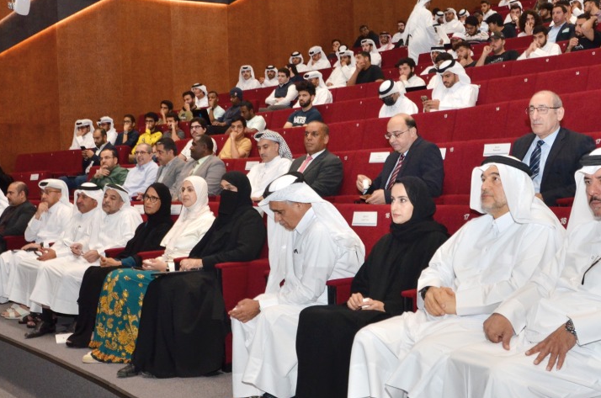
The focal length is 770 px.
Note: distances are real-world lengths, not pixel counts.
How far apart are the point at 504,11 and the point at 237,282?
29.7 feet

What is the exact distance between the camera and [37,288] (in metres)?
4.73

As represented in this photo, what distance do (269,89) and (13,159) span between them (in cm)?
374

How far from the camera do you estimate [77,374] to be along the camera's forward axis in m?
3.64

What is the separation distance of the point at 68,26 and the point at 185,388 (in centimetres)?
832

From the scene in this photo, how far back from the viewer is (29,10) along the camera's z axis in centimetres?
1058

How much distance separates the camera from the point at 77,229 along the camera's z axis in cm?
534

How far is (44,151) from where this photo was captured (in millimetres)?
10217

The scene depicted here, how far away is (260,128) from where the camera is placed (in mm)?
7135

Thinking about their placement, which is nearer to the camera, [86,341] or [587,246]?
[587,246]

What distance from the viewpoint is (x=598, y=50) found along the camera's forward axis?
5566 millimetres

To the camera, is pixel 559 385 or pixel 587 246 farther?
pixel 587 246

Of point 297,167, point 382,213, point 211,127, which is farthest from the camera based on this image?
point 211,127

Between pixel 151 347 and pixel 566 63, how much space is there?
3856 mm

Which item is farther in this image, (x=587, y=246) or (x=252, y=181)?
(x=252, y=181)

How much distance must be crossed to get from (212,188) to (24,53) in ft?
20.8

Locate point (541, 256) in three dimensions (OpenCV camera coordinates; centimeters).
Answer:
(77, 18, 245)

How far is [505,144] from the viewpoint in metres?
3.98

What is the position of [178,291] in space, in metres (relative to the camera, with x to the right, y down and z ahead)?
(-0.59, 0.44, 3.64)

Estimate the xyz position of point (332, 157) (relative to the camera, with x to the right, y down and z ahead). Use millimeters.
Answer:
(195, -254, 4769)

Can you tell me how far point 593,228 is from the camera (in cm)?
235

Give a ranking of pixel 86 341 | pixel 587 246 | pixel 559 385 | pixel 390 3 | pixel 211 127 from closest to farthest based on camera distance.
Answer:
pixel 559 385, pixel 587 246, pixel 86 341, pixel 211 127, pixel 390 3

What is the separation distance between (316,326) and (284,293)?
61 cm
